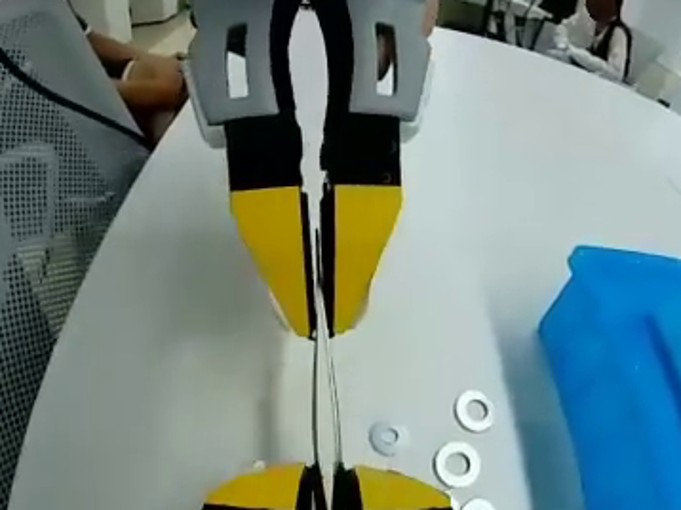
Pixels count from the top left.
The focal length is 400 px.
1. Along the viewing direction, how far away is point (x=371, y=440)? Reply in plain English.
The depth of point (x=371, y=440) is 0.146 meters.
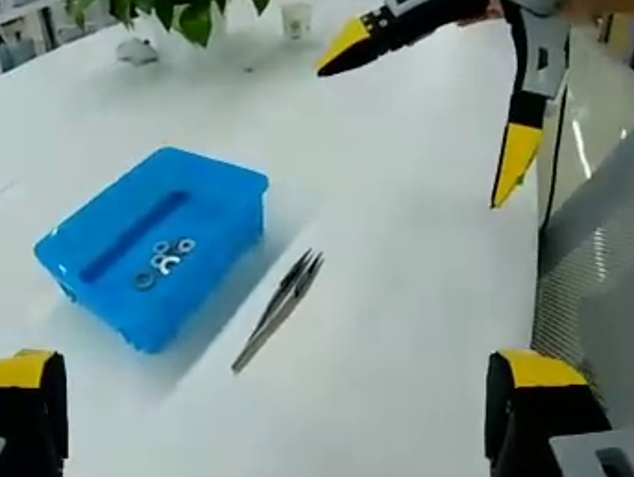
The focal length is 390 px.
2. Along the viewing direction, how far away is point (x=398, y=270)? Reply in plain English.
The depth of point (x=398, y=270) is 0.315 meters.
